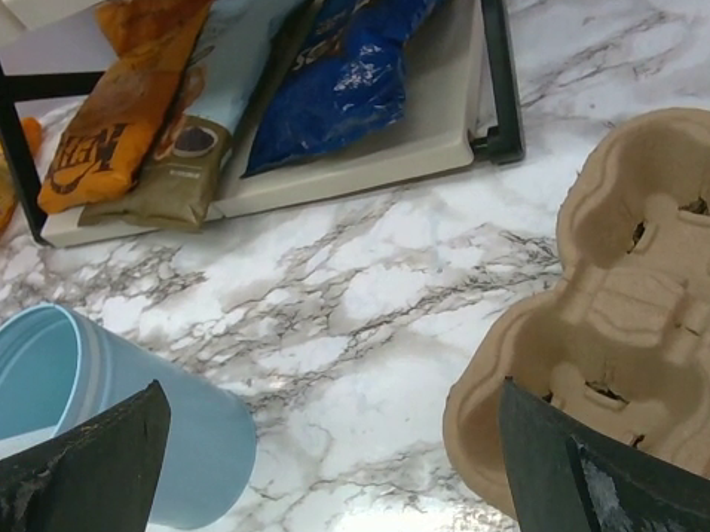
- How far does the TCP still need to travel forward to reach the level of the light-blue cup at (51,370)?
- ~13.5 cm
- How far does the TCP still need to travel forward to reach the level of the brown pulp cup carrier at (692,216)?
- ~15.3 cm
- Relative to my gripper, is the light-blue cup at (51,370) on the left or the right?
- left
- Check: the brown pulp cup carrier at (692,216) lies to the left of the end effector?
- no
